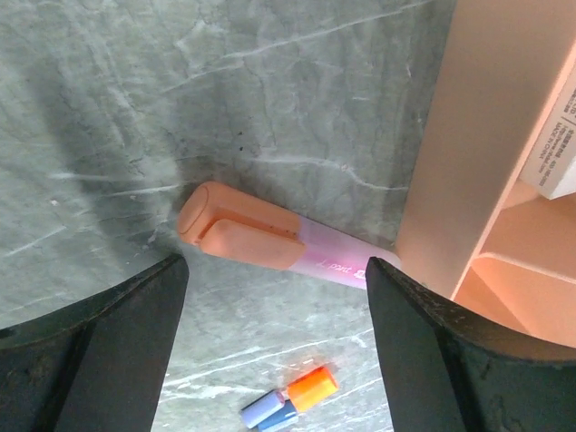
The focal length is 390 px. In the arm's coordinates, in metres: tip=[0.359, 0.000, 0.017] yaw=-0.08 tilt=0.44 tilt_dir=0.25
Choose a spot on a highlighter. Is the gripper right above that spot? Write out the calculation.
Highlighter: at (239, 227)
Where the gripper would land: (274, 262)
Offset right in the picture ≈ -0.012 m
Offset up in the picture ≈ 0.026 m
Picture right, in the arm's axes = (cos(yaw), sin(yaw)) = (cos(-0.08), sin(-0.08)) = (0.997, -0.080)
Picture up, in the arm's axes = (-sin(yaw), cos(yaw)) = (0.080, 0.997)
Move = offset right × picture right + offset up × picture up = -0.012 × (0.997, -0.080) + 0.026 × (0.080, 0.997) = (-0.010, 0.027) m
Target = tip + move = (0.359, 0.000) + (-0.010, 0.027) = (0.349, 0.027) m
Length of the move = √((-0.010)² + 0.027²) = 0.029 m
Lined up (within 0.02 m)? 0.029 ≥ 0.02, so no
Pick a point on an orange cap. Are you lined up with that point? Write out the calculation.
Orange cap: at (314, 387)
Where the gripper would land: (274, 262)
Offset right in the picture ≈ 0.032 m
Offset up in the picture ≈ -0.159 m
Picture right, in the arm's axes = (cos(yaw), sin(yaw)) = (cos(-0.08), sin(-0.08)) = (0.997, -0.080)
Picture up, in the arm's axes = (-sin(yaw), cos(yaw)) = (0.080, 0.997)
Move = offset right × picture right + offset up × picture up = 0.032 × (0.997, -0.080) + (-0.159) × (0.080, 0.997) = (0.019, -0.161) m
Target = tip + move = (0.359, 0.000) + (0.019, -0.161) = (0.378, -0.161) m
Length of the move = √(0.019² + (-0.161)²) = 0.162 m
Lined up (within 0.02 m)? 0.162 ≥ 0.02, so no
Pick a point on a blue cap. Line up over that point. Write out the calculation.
Blue cap: at (268, 404)
Where the gripper would land: (274, 262)
Offset right in the picture ≈ -0.002 m
Offset up in the picture ≈ -0.165 m
Picture right, in the arm's axes = (cos(yaw), sin(yaw)) = (cos(-0.08), sin(-0.08)) = (0.997, -0.080)
Picture up, in the arm's axes = (-sin(yaw), cos(yaw)) = (0.080, 0.997)
Move = offset right × picture right + offset up × picture up = -0.002 × (0.997, -0.080) + (-0.165) × (0.080, 0.997) = (-0.015, -0.164) m
Target = tip + move = (0.359, 0.000) + (-0.015, -0.164) = (0.344, -0.164) m
Length of the move = √((-0.015)² + (-0.164)²) = 0.165 m
Lined up before moving (within 0.02 m)? 0.165 ≥ 0.02, so no
